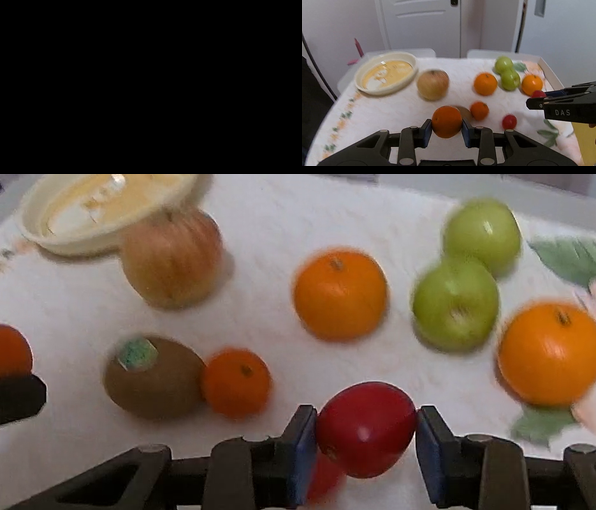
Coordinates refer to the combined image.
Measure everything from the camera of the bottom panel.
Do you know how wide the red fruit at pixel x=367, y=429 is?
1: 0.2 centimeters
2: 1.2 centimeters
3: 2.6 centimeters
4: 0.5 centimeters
3
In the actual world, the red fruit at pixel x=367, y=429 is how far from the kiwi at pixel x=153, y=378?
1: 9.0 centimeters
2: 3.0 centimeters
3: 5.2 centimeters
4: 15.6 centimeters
4
